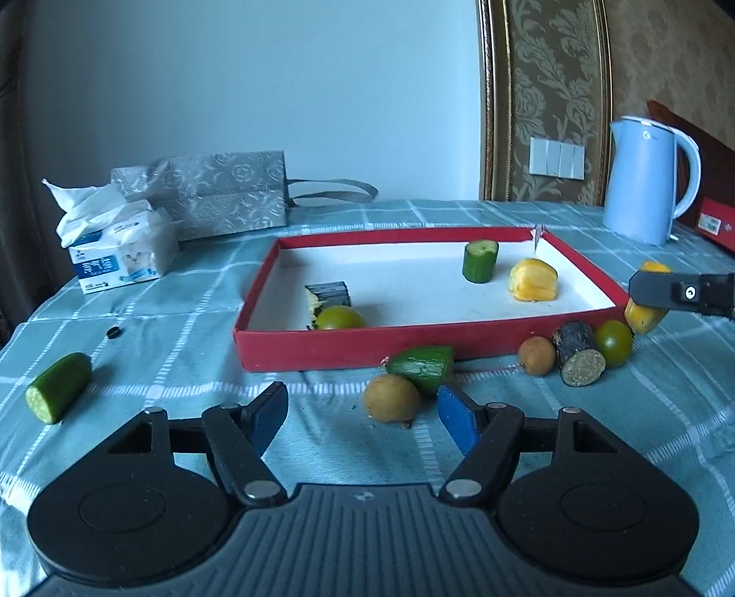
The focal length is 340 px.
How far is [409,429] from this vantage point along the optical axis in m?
0.180

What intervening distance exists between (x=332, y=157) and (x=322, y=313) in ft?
1.977

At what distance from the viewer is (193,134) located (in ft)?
2.144

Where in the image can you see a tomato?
(339, 318)

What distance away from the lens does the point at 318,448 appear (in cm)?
16.8

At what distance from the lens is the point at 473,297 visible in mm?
302

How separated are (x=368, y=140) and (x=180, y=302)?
0.577m

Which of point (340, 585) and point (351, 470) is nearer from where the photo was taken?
point (340, 585)

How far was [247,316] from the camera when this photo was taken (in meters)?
0.238

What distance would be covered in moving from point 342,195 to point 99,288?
43.3 centimetres

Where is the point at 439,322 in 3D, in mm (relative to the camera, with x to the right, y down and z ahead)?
(60, 13, 270)

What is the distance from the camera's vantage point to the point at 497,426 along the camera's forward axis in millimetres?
85

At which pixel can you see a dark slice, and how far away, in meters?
(328, 293), 0.244 meters

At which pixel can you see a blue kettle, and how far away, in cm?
[643,179], 42.8 cm

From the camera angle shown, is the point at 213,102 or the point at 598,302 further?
the point at 213,102

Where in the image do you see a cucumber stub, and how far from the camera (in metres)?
[479, 261], 0.311 metres

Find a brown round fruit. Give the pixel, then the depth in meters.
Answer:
(392, 397), 0.175 meters

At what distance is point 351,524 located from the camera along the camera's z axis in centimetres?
5.1

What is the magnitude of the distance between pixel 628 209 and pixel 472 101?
1.326ft

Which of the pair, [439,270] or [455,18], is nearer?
[439,270]

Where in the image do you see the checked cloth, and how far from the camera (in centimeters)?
[174,331], 26.8 centimeters

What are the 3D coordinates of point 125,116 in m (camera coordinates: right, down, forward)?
(-0.586, -0.466, 0.593)

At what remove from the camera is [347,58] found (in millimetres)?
610
